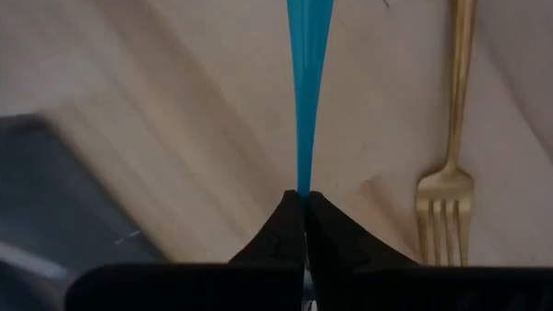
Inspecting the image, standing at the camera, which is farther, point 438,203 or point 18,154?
point 18,154

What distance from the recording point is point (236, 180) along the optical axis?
7.15 inches

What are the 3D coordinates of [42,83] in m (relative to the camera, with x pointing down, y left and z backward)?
(-0.046, 0.151, -0.192)

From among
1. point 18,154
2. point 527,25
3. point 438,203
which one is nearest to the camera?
point 527,25

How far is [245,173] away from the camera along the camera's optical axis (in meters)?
0.179

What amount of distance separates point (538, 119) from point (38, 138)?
0.278 meters

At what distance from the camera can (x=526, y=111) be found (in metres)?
0.131

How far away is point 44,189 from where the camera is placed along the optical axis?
181mm

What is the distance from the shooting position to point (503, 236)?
153mm

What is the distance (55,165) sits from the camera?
7.50 inches

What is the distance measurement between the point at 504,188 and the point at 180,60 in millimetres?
182

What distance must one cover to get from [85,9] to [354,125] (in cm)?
16.2

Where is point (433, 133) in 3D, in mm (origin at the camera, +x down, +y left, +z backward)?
(-11, -77, -144)

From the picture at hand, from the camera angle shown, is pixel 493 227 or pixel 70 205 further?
pixel 70 205

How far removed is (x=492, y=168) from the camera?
0.143 metres

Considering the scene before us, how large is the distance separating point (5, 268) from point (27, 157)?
6.17 inches

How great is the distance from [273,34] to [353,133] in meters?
0.064

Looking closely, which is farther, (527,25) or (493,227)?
(493,227)

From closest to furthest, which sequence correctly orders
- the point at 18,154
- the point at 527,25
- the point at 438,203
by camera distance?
the point at 527,25 < the point at 438,203 < the point at 18,154

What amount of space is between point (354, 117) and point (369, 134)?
0.038ft

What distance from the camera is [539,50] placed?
0.403ft

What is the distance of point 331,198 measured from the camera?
0.170 metres

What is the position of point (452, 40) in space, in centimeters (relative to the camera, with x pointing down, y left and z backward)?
(-5.1, -7.8, -12.9)
